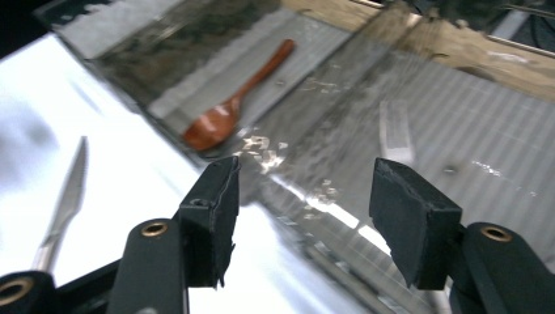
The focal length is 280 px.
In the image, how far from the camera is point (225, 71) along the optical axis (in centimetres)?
33.8

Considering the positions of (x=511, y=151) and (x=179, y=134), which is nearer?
(x=511, y=151)

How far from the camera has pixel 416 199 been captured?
0.074 m

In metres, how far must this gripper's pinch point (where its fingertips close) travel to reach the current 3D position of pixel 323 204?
0.124

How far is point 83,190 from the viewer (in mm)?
277

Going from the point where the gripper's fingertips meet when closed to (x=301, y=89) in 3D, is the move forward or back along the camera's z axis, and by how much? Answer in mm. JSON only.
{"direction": "forward", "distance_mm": 91}

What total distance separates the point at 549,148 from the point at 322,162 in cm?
18.0

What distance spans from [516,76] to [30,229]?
0.472 m

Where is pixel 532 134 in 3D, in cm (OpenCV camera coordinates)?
(21.1, -2.0, 23.2)

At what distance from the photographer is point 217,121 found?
0.892 feet

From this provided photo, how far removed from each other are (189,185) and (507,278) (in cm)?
23.9

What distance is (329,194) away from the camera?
9.17 inches

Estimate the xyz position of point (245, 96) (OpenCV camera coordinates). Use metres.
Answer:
(-0.033, -0.066, 0.305)

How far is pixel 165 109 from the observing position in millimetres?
316

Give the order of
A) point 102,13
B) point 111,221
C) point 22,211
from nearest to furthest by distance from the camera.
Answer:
1. point 111,221
2. point 22,211
3. point 102,13

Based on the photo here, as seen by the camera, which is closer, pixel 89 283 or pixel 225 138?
pixel 89 283

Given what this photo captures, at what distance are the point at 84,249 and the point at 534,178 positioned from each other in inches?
14.46

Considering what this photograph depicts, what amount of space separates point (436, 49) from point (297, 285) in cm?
26.7

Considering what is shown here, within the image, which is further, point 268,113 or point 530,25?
point 530,25

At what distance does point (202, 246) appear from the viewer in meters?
0.071

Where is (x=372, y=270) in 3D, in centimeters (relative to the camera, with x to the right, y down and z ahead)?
(6.7, 7.9, 19.8)

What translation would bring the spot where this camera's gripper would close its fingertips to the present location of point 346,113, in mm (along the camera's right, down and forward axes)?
(42, -41, 95)

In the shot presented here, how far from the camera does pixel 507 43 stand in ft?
0.826

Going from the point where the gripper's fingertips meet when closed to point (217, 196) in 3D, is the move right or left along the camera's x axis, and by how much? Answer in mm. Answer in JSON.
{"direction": "left", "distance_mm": 24}

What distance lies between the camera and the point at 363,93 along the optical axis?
0.210 m

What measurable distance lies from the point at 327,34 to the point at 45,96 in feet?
1.230

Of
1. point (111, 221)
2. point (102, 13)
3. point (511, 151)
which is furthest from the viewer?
point (102, 13)
